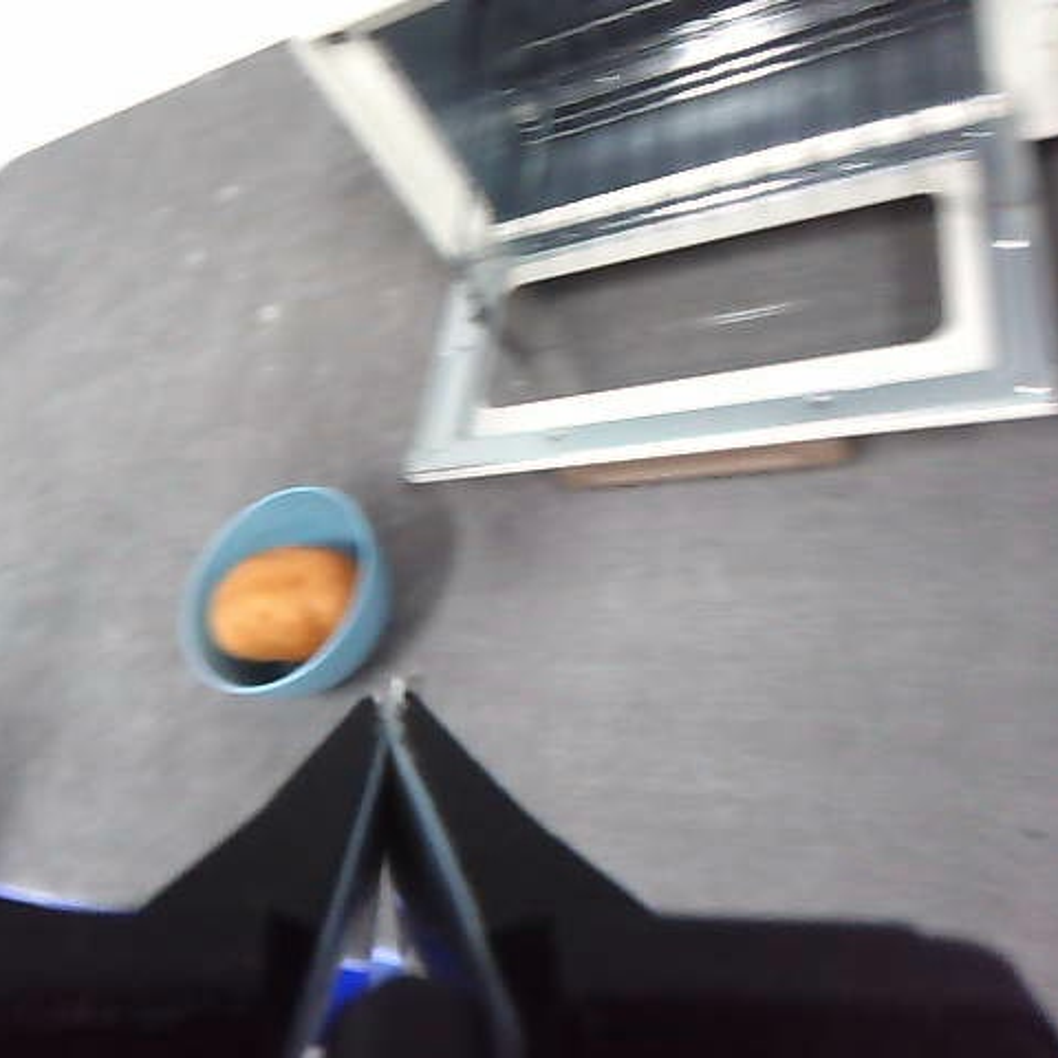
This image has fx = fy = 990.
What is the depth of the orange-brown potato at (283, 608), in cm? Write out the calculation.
Physical span ≈ 5.9 cm
Endpoints: (283, 547), (283, 660)
Apparent span = 660 - 547 = 113 px
Distance = focal length * physical span / apparent span = 990 * 5.9 / 113 = 51.7 cm
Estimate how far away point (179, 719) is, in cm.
58.4
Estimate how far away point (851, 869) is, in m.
0.372
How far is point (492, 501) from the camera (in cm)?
54.5
